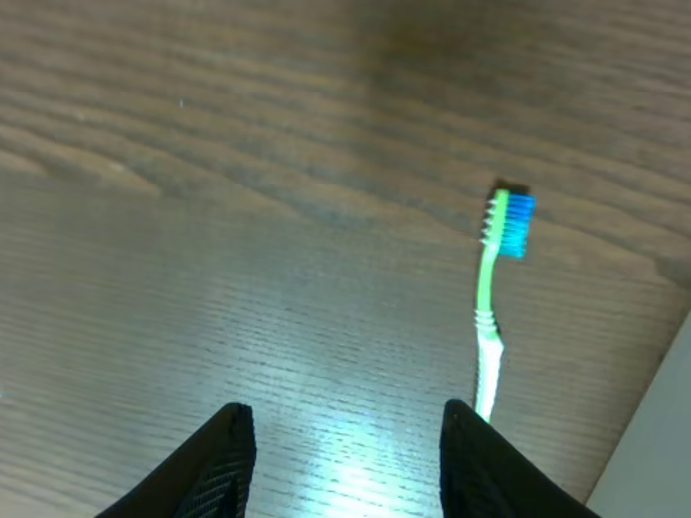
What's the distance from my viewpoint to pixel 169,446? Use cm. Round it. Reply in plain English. From where the picture was taken, pixel 169,446 is about 24 cm away.
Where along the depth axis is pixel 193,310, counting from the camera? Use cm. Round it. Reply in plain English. Pixel 193,310 has a depth from the camera of 23 cm.
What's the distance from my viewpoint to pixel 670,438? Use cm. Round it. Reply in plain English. The camera sees pixel 670,438 at a depth of 21 cm.
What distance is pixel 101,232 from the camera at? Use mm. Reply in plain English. Measured from the camera, pixel 101,232 is 232 mm away.
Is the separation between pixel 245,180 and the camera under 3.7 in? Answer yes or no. No.
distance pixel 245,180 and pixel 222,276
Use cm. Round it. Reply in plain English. The Euclidean distance from pixel 245,180 to pixel 222,276 measures 5 cm.
